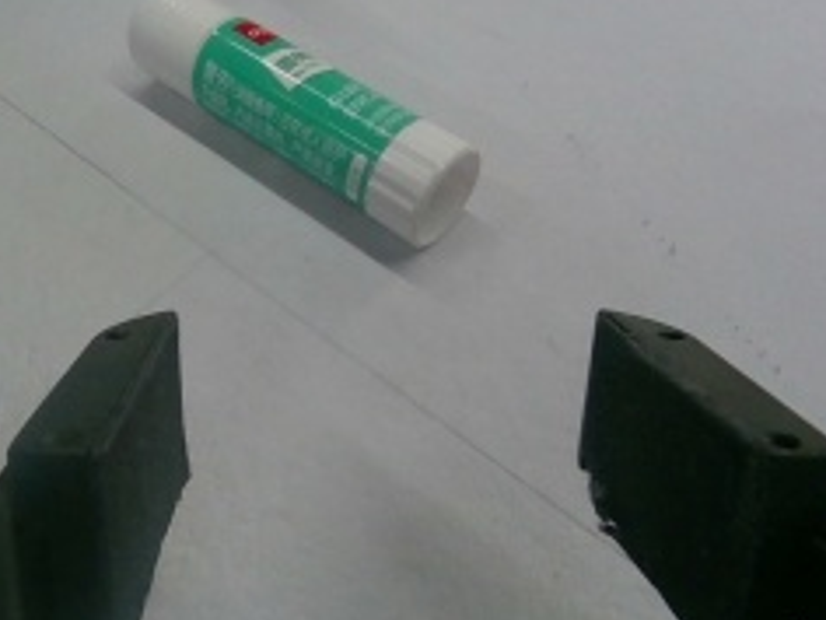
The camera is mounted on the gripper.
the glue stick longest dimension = 4 inches.
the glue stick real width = 1 inch.
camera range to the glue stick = 7 inches.
